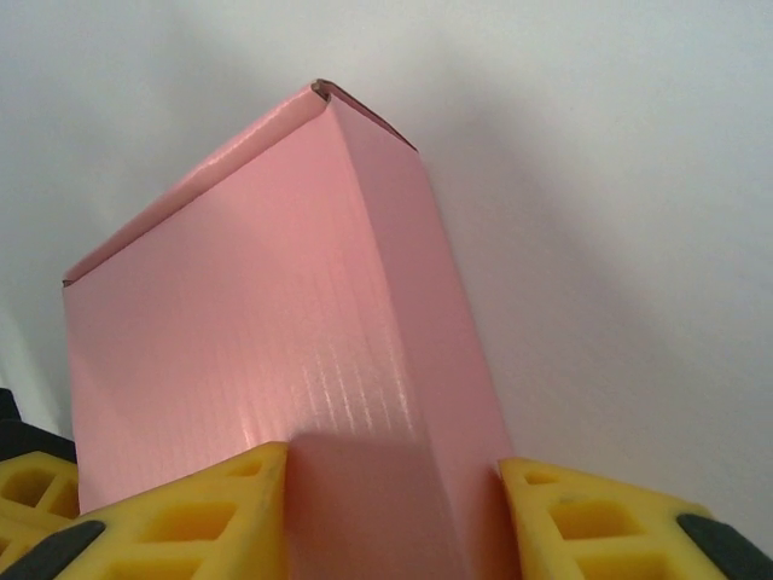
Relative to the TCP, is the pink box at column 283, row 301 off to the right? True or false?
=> false
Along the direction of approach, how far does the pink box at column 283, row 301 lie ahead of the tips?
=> approx. 0.4 in
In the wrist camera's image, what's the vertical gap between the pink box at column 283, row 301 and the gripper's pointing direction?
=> 1.3 in up
